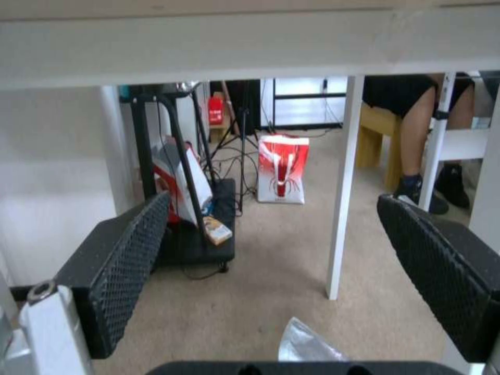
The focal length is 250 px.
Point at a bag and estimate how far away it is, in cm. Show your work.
Pixel: (282, 152)
Edges: (258, 167), (303, 170)
Size in the image = sqrt((303 - 258)**2 + (170 - 167)**2) = 45 px
Actual size ~ 27.9 cm
Distance = focal length * actual size / size in the image = 250 * 27.9 / 45 = 155.0 cm
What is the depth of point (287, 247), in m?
1.277
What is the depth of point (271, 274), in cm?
112.2
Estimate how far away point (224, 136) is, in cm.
252.7
